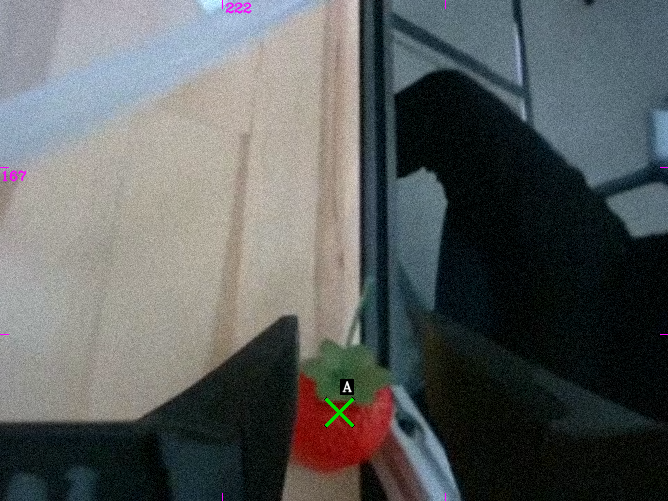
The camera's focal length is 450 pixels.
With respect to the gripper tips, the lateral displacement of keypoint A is 0.3 centimetres to the left.
